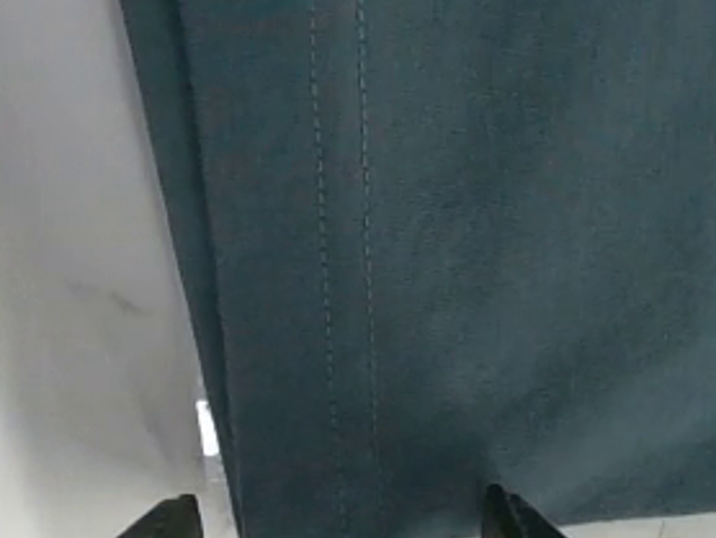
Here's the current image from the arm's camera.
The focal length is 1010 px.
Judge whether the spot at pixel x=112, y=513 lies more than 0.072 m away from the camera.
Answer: yes
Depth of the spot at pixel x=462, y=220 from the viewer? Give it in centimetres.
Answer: 14.1
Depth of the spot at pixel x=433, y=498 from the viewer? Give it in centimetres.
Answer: 15.3
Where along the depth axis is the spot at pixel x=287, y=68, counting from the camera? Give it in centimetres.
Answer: 13.1
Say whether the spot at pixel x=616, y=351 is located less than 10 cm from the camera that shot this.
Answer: no
